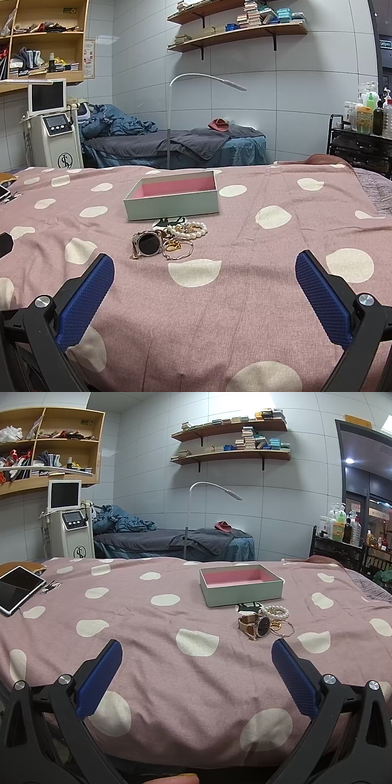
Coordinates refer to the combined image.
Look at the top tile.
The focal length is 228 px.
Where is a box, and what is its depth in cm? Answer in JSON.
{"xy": [175, 196], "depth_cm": 45.1}
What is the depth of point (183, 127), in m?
2.132
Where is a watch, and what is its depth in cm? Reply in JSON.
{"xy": [146, 243], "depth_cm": 33.7}
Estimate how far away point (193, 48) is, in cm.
176.7
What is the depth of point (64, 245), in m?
0.340
